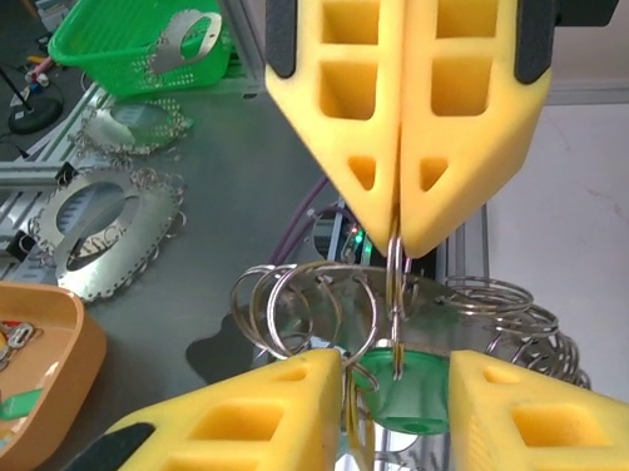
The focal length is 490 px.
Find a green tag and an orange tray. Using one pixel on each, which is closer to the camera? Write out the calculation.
Green tag: at (415, 392), depth ≈ 10.8 cm
Orange tray: at (28, 378), depth ≈ 47.8 cm
Comparison: 10.8 < 47.8
Closer to the camera: green tag
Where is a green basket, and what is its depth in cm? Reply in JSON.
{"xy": [138, 14], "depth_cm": 90.5}
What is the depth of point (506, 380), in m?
0.079
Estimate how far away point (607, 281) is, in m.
0.480
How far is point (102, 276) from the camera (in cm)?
54.7
